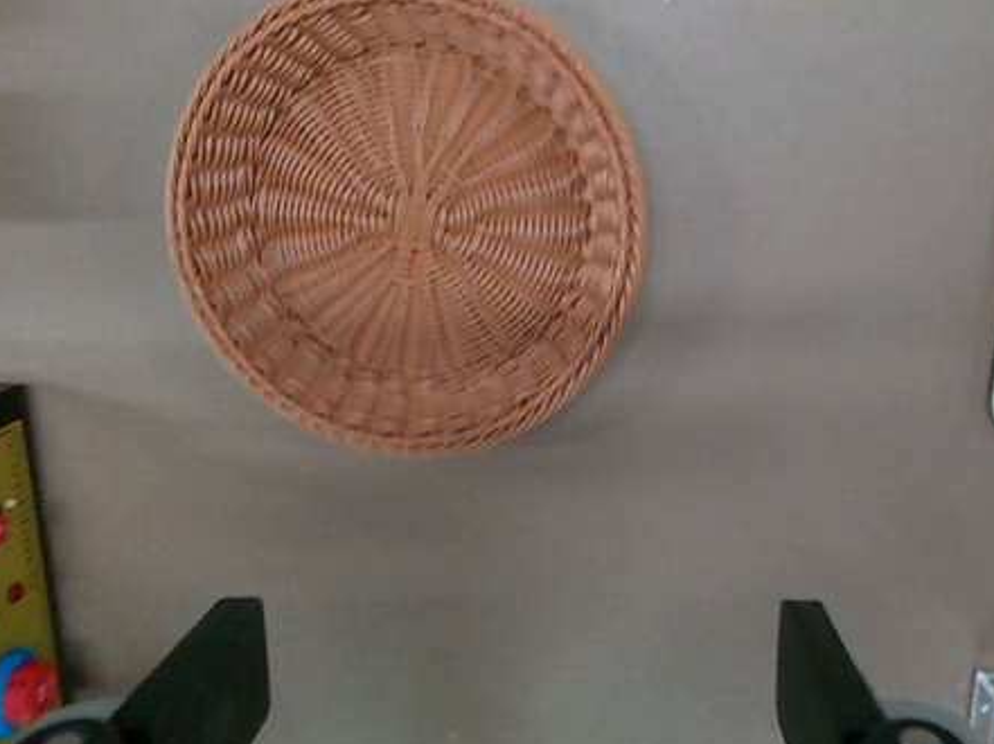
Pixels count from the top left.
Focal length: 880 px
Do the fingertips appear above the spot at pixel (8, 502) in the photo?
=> No.
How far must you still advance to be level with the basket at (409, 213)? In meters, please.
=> 0.418 meters ahead.
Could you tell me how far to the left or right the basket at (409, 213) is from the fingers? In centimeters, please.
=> Something like 10.5 centimeters left.
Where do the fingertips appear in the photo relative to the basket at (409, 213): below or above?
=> The fingertips appear below the basket at (409, 213) in the photo.
